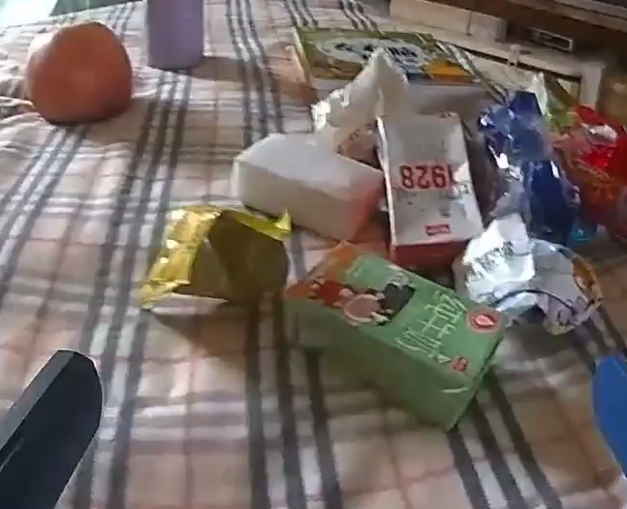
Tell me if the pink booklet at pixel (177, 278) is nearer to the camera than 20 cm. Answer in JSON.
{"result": null}

Say which is more distant from the camera: the spot at (545, 266) or the spot at (597, 207). Answer in JSON.
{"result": "spot at (597, 207)"}

At which pixel can you see the plaid cloth, and how far away, in cm? Answer in JSON.
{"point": [244, 489], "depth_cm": 20.9}

So how far away from us is the spot at (365, 134) in this picture? Answer in cm. Answer in JSON.
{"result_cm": 38.6}

The green carton at pixel (399, 324) and the spot at (399, 163): distance? Answer in cm. Answer in JSON.
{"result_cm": 11.1}

